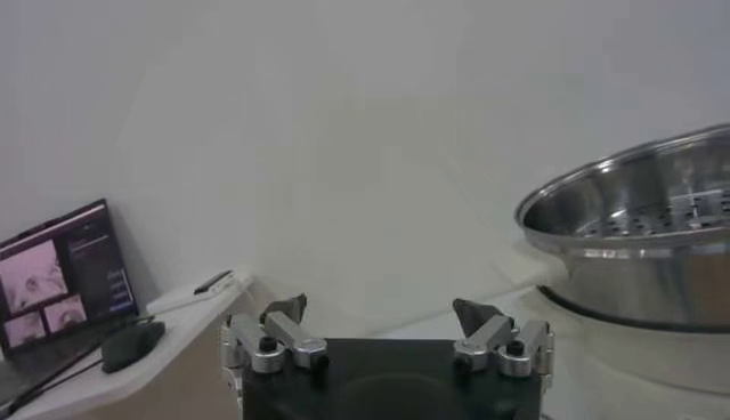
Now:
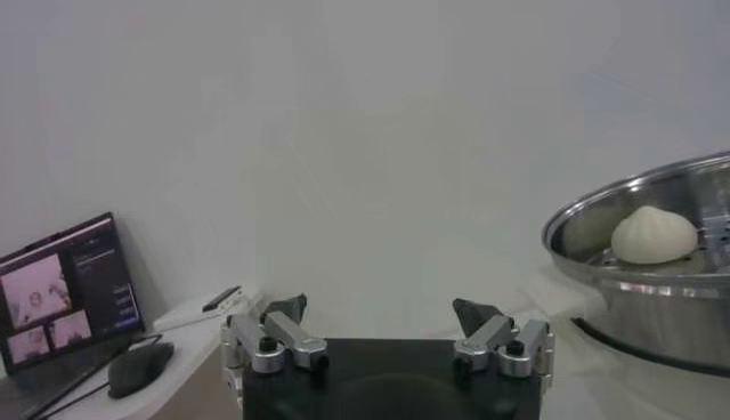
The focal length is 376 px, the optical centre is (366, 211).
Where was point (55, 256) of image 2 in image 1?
[49, 242]
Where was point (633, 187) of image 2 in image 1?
[604, 168]
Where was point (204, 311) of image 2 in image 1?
[196, 293]
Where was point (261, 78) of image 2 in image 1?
[251, 66]
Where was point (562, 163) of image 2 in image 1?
[544, 149]
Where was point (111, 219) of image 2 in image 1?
[104, 206]
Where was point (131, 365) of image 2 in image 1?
[123, 341]
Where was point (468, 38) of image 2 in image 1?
[452, 26]
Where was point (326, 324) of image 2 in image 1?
[316, 307]
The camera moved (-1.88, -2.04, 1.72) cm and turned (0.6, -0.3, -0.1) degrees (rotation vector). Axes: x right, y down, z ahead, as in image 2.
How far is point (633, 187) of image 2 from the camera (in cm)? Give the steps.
In image 1: (604, 168)
Lens distortion: small
Without the rotation = (604, 168) rotated by (-0.6, 0.3, 0.1) degrees = (607, 172)
Disparity in x = 607 - 633 = -26 px
Pixels from centre = 607 - 366 = 241 px
Depth = (focal length · move right - pixels from centre · move ahead) / disparity = (376 · (-1.88) - 241 · 1.72) / (-26) = (-706.88 - 414.52) / (-26) = -1121.4 / (-26) = 43.1 cm
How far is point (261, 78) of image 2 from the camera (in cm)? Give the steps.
In image 1: (251, 66)
Lens distortion: small
Without the rotation = (251, 66) rotated by (-0.6, 0.3, 0.1) degrees = (254, 71)
Disparity in x = 254 - 261 = -7 px, too small to triangulate
Depth ≈ 67.7 cm
